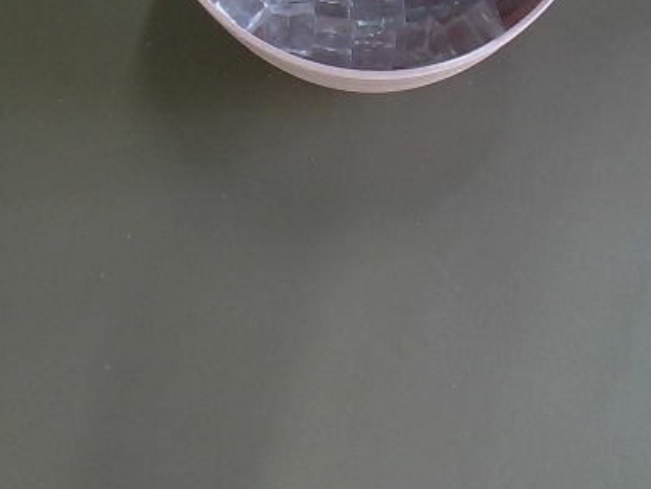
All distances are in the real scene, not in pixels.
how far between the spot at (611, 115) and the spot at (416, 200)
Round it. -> 0.12 meters or so.
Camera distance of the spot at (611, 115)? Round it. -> Around 0.42 meters.
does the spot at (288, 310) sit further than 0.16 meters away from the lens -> Yes
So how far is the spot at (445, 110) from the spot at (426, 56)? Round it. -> Roughly 0.06 meters.
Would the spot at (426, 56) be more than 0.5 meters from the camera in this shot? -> No
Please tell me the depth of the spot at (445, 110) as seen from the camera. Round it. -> The spot at (445, 110) sits about 0.42 meters away.
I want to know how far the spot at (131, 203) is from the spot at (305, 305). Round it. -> Just about 0.11 meters.
